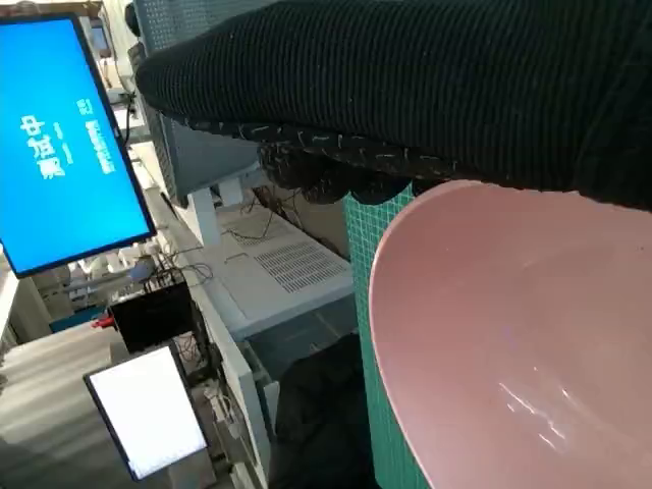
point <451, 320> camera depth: 180 mm
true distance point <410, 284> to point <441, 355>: 43 mm
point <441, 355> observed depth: 187 mm
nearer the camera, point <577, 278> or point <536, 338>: point <577, 278>
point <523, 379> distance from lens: 187 mm
